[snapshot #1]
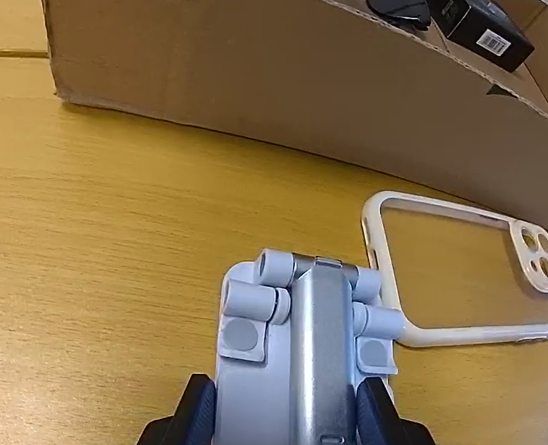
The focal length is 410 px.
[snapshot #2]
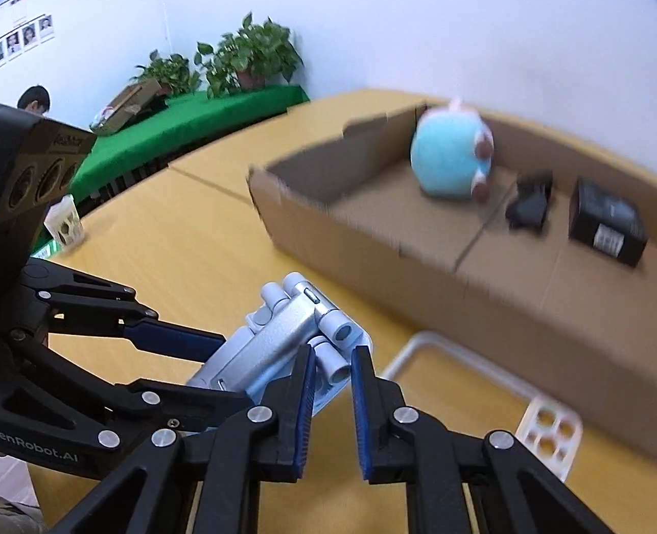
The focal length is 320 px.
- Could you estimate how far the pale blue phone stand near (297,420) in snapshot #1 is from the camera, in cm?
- ~10.8 centimeters.
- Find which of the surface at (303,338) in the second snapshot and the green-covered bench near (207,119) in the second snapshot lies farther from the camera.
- The green-covered bench near (207,119) in the second snapshot.
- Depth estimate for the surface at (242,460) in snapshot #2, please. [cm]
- ~6.1 centimeters.
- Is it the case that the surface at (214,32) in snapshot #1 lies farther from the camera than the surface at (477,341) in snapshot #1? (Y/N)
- N.
